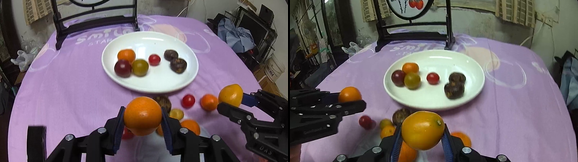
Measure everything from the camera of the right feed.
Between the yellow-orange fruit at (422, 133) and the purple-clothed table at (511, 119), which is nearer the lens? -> The yellow-orange fruit is closest.
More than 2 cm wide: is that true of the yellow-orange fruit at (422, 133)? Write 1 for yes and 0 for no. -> 1
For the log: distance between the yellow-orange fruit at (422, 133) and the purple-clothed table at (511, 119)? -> I get 21.3 cm.
